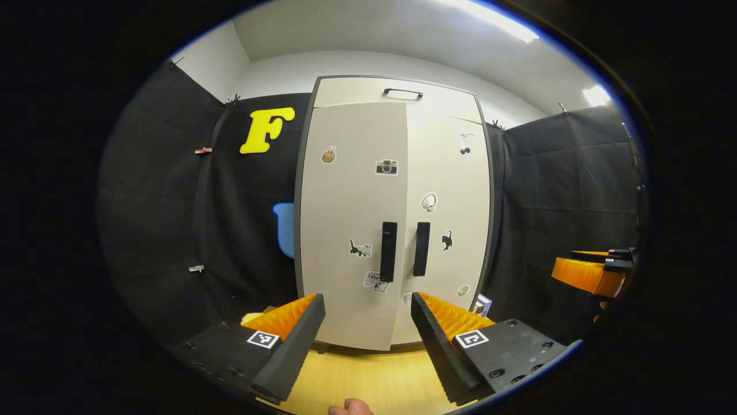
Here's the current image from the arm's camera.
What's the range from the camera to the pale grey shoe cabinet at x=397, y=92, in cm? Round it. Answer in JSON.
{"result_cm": 45}
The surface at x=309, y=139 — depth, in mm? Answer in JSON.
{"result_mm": 431}
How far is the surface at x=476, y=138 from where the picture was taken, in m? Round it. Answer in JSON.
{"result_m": 0.44}
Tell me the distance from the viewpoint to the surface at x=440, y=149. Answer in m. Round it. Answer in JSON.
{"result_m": 0.44}
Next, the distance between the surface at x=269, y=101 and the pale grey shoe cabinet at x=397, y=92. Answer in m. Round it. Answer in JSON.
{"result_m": 0.87}
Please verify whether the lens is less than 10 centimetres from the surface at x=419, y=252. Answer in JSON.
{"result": false}
